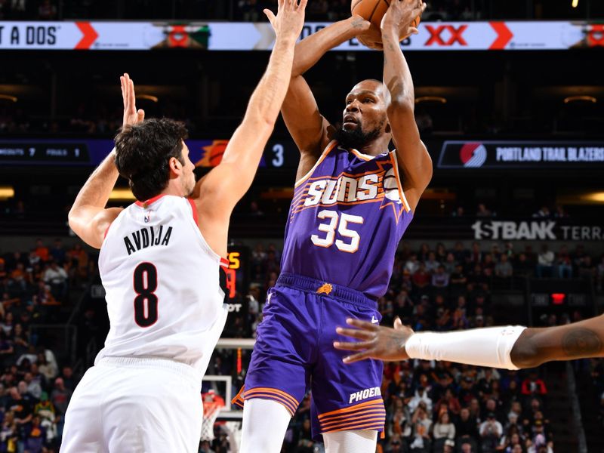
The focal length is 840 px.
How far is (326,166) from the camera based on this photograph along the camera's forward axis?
16.9 feet

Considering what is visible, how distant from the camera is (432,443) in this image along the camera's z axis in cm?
1495

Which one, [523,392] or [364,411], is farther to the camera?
[523,392]

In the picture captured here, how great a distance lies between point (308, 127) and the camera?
5.29 metres

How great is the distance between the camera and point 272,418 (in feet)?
14.4

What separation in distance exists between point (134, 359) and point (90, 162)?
21.5 m

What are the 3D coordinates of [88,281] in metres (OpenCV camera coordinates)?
(-5.62, 1.46, 22.05)

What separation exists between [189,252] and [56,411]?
13.9 meters

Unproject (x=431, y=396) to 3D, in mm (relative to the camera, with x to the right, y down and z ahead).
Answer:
(2519, 3312, 16281)

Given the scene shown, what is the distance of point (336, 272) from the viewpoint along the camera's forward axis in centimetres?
478

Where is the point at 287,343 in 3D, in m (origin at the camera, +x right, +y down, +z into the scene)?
(-0.08, 0.64, 4.59)

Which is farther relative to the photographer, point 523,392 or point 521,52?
point 521,52

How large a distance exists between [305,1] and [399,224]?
1.41 meters

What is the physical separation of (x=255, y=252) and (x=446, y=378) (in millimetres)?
7534

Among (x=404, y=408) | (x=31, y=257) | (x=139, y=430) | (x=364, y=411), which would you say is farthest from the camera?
(x=31, y=257)

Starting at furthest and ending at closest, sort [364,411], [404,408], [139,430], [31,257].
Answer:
[31,257] → [404,408] → [364,411] → [139,430]

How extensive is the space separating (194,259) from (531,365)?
1.48 metres

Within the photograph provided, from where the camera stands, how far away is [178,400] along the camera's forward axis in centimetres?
349

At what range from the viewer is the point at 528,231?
23.3 meters

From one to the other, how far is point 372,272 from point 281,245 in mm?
19247

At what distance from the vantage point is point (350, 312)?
471cm

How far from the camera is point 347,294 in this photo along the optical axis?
4.77 metres

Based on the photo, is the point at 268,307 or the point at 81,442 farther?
the point at 268,307
